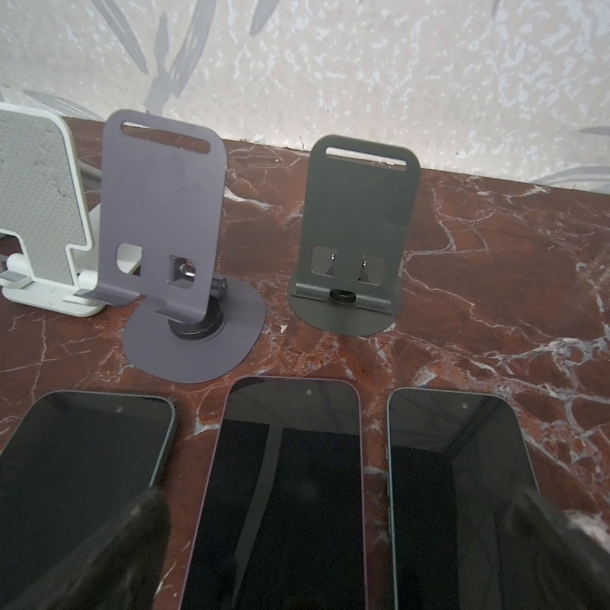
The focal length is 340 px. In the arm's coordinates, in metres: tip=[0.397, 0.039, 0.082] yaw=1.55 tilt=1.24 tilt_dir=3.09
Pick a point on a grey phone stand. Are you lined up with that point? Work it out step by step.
Grey phone stand: at (359, 200)
Where the gripper would land if lowered vertically: (319, 559)
Offset right in the image: about 0.015 m
Offset up in the image: about 0.136 m
Image right, in the arm's axes = (cos(yaw), sin(yaw)) = (cos(1.55), sin(1.55)) = (0.021, 1.000)
Image up, in the arm's axes = (-sin(yaw), cos(yaw)) = (-1.000, 0.021)
Move = offset right * image right + offset up * image up = 0.015 * (0.021, 1.000) + 0.136 * (-1.000, 0.021) = (-0.136, 0.018) m
Target = tip + move = (0.397, 0.039) + (-0.136, 0.018) = (0.261, 0.057) m
Length of the move = sqrt((-0.136)^2 + 0.018^2) = 0.137 m
Lined up (within 0.02 m)? 0.137 >= 0.02, so no
